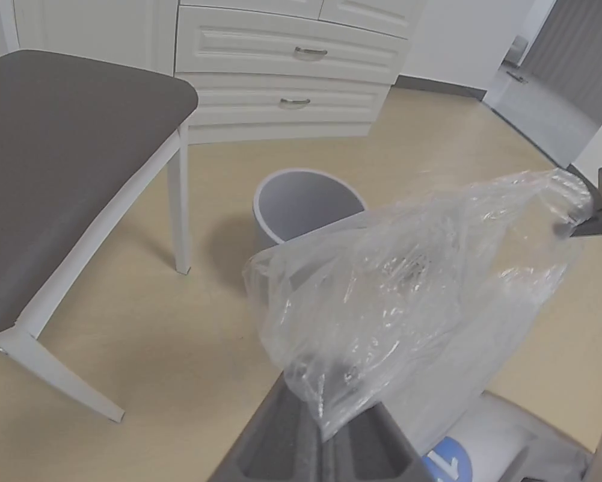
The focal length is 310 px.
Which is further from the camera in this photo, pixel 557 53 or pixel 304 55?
pixel 557 53

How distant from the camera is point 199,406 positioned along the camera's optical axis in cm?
53.3

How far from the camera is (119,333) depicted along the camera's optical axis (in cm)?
57.1

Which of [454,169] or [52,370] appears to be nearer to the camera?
[52,370]

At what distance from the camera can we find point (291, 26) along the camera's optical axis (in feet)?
2.461

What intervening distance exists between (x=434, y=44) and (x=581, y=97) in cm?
511.2

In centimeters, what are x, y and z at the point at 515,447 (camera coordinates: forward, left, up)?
(34.5, -29.5, -30.5)

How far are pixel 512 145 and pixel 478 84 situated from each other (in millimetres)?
684

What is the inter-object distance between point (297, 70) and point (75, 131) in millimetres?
771

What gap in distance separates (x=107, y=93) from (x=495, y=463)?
2.249 ft

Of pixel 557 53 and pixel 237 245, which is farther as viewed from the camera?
pixel 557 53

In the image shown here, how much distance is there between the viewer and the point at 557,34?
3.973 m

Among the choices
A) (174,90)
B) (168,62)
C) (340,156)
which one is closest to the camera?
(174,90)

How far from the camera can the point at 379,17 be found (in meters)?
0.825

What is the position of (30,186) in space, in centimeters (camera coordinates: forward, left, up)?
(21.5, 23.3, 3.9)

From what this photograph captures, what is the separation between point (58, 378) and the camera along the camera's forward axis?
0.894 ft

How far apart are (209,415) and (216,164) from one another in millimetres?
701

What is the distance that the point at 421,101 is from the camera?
1.764 meters

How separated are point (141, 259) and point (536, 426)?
2.730ft

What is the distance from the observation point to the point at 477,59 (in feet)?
5.982

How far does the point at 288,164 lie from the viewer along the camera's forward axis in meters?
1.033

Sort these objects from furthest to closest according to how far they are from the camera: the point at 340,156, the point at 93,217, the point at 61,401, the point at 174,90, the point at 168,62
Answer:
the point at 340,156 → the point at 168,62 → the point at 61,401 → the point at 174,90 → the point at 93,217

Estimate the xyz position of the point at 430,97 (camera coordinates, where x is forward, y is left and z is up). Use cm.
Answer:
(188.5, -89.4, 97.1)
